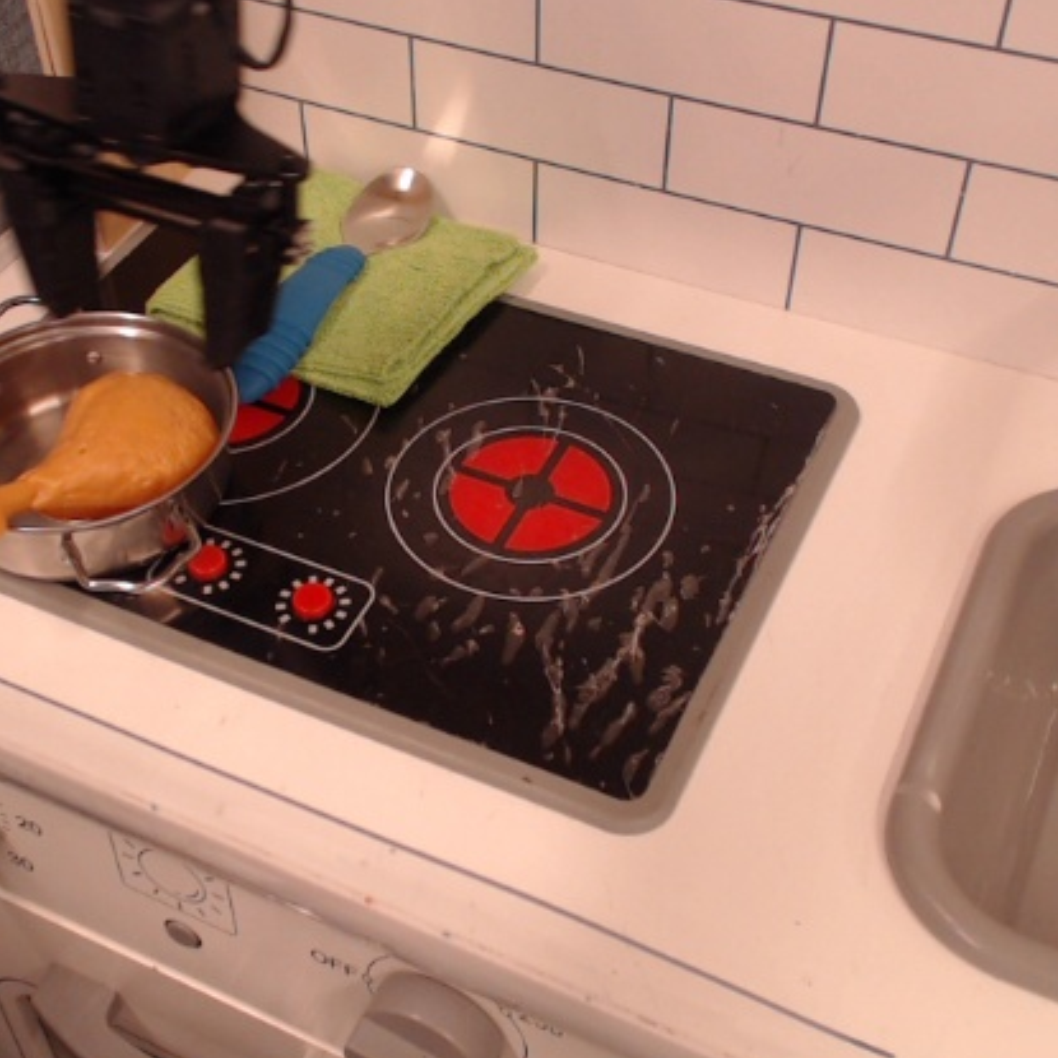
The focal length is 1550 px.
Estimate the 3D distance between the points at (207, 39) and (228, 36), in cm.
1.1
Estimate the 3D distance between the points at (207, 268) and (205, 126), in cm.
3.9
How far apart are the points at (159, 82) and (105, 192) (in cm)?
4.6
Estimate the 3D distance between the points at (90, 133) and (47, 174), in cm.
2.7
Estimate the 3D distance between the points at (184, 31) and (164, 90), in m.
0.016
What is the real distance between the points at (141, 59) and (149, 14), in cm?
1.3
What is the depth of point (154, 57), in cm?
39.9
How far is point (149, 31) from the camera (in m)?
0.394
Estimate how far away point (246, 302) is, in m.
0.432
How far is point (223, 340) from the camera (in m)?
0.441
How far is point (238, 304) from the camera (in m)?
0.432
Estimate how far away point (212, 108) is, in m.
0.433
